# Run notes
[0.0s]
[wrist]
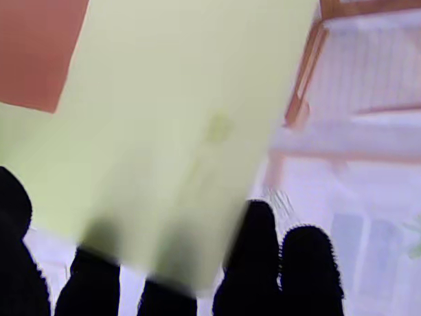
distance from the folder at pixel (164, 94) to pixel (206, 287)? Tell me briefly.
About 74 mm.
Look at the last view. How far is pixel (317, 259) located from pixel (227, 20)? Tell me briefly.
They're about 93 mm apart.
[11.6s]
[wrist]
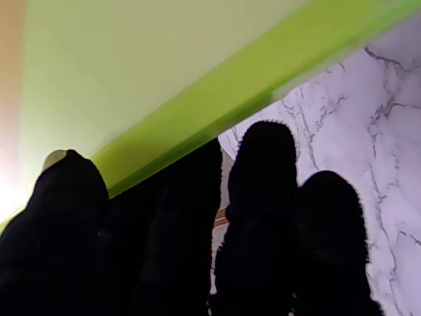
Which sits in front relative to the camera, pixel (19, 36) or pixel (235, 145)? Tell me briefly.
I'd say pixel (19, 36).
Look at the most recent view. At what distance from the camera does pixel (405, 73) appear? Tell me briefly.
242 mm from the camera.
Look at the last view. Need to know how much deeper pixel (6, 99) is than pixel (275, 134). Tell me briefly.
My estimate is 48 mm.
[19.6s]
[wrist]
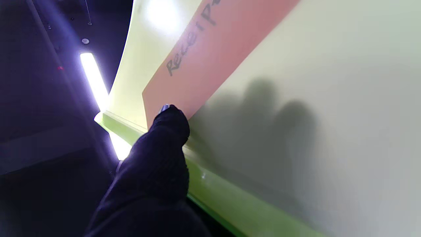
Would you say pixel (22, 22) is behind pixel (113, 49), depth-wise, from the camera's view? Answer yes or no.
no
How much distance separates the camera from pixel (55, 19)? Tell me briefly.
The camera is 2381 mm from pixel (55, 19).
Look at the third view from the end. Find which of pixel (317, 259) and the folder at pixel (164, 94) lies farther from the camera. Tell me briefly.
The folder at pixel (164, 94), it's more distant.
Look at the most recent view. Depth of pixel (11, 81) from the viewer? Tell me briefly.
Roughly 1815 mm from the viewpoint.
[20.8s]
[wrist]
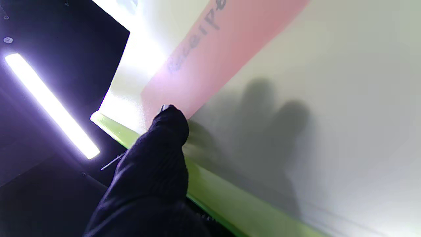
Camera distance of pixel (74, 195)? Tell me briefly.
Estimated at 1808 mm.
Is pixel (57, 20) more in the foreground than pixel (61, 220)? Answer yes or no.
no
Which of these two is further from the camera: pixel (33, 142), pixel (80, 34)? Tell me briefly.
Pixel (80, 34) is deeper.
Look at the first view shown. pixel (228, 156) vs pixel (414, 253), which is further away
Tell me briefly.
Farther: pixel (414, 253)
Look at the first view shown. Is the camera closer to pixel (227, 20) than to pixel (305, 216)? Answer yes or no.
yes
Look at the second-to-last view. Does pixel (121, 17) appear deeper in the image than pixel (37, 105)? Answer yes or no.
yes
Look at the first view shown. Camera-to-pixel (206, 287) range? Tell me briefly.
Pixel (206, 287) sits about 125 mm away.
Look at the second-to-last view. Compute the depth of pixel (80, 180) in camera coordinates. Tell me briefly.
Approximately 1841 mm.
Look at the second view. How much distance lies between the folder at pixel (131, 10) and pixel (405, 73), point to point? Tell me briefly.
It's about 168 mm.
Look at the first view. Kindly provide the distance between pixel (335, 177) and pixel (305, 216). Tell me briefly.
Close to 64 mm.
